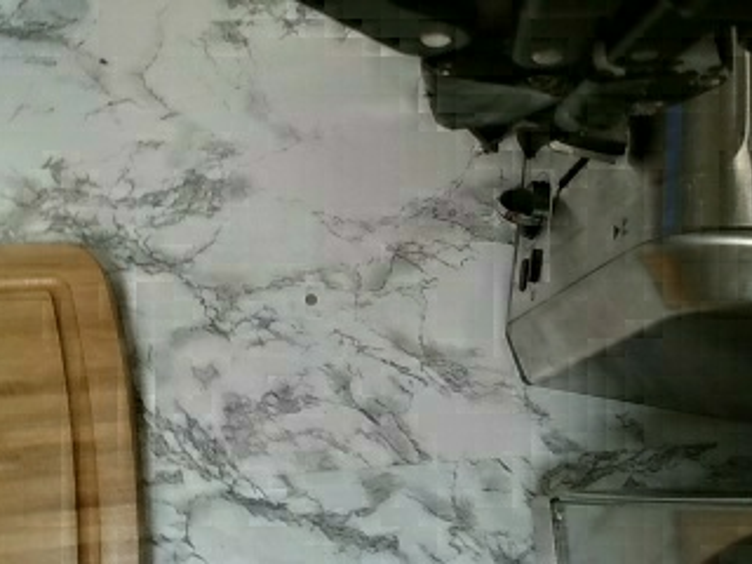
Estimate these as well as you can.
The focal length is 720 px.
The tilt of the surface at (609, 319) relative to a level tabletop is 86°.
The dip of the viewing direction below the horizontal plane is 73°.
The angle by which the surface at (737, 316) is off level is 86°.
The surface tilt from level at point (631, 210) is 80°.
